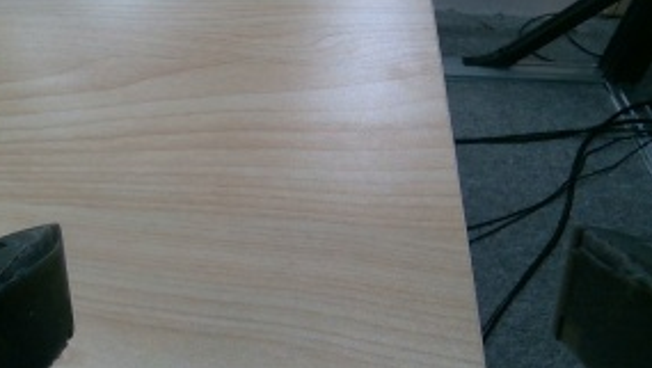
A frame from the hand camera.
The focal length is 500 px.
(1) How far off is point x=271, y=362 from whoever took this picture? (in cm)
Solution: about 12.0 cm
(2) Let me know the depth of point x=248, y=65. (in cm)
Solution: about 21.0 cm
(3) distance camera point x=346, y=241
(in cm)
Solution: about 14.8 cm
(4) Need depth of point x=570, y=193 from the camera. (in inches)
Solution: about 42.6 in
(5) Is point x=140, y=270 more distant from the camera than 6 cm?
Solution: yes
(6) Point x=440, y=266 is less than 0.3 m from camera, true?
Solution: yes
